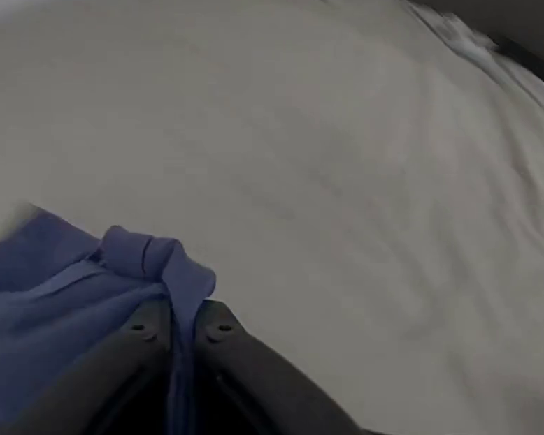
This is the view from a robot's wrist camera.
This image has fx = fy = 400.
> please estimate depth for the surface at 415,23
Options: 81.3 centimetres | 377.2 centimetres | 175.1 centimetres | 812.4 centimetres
81.3 centimetres
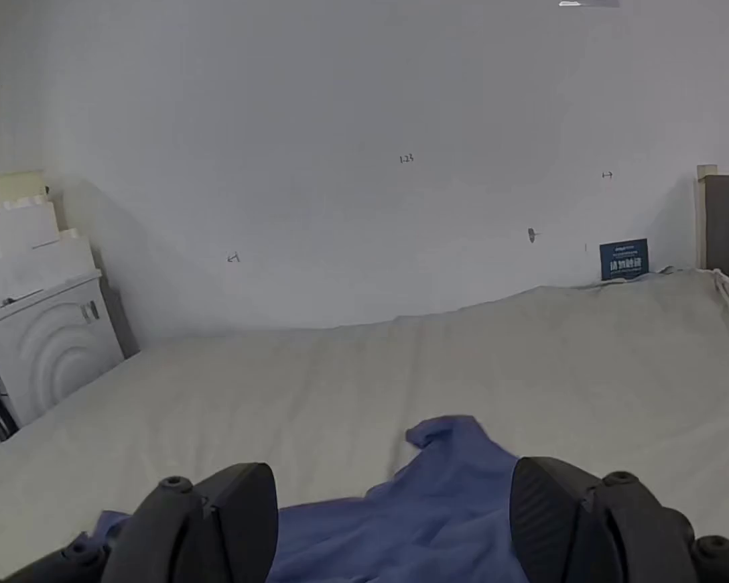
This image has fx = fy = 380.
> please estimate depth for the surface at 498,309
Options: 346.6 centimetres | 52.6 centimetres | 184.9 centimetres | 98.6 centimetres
98.6 centimetres
